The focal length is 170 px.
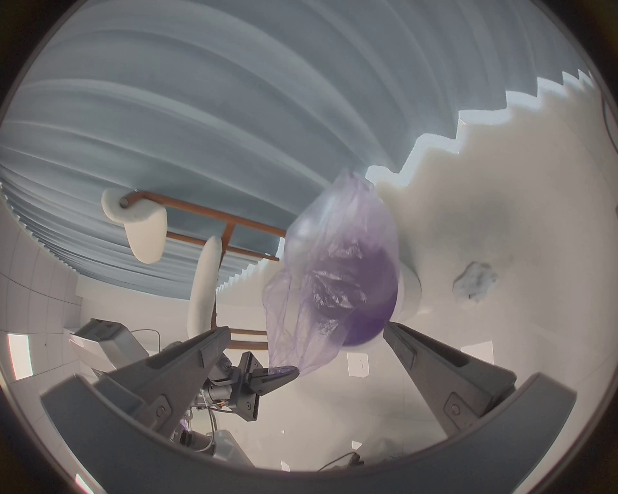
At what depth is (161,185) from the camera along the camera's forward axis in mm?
460

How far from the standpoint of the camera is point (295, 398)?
0.51m

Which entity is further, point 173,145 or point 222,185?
point 222,185

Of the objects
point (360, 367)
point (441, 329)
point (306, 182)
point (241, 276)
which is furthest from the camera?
point (241, 276)

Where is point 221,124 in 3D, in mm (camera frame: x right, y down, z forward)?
(-210, -298, 320)

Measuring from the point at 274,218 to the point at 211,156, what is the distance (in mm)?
321

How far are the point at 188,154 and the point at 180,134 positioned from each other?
0.210 ft

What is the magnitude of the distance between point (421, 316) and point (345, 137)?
0.55m

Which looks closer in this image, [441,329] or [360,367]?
[441,329]

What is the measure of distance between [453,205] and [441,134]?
0.24m

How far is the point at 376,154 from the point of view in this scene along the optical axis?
0.45 meters

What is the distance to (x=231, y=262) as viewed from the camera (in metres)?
1.16

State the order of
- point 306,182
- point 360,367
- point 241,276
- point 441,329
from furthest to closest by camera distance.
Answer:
point 241,276 > point 306,182 > point 360,367 > point 441,329

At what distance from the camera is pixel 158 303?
8.650ft

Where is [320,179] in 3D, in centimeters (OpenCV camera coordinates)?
(4.1, -22.2, 52.8)

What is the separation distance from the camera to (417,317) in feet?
1.19

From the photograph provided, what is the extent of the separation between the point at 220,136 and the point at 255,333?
88.6 centimetres

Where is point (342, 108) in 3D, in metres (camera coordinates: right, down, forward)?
(0.082, -0.329, 0.323)

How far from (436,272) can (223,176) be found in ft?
2.20

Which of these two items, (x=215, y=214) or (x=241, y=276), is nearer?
(x=215, y=214)

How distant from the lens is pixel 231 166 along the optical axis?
1.525 feet

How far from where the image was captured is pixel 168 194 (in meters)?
0.49

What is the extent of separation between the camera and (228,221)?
1.692ft
